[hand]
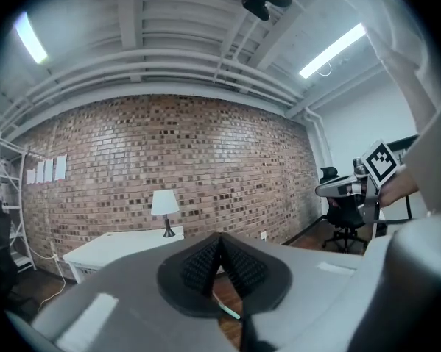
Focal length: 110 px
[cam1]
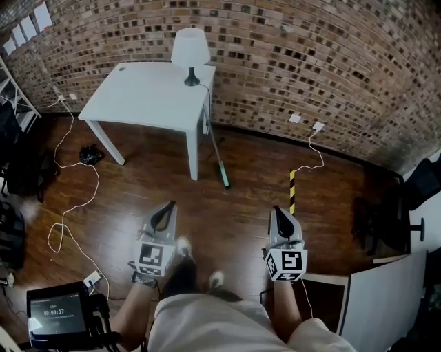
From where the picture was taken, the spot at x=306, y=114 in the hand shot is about 1.9 m away.
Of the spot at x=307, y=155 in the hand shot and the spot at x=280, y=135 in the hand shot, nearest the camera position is the spot at x=280, y=135 in the hand shot.
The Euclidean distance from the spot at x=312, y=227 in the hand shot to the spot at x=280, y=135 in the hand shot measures 2.0 m.
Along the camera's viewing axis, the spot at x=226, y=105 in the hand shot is 1.5 m out.
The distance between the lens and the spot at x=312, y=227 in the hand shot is 1.8 m.
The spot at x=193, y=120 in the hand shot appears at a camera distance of 1.3 m.
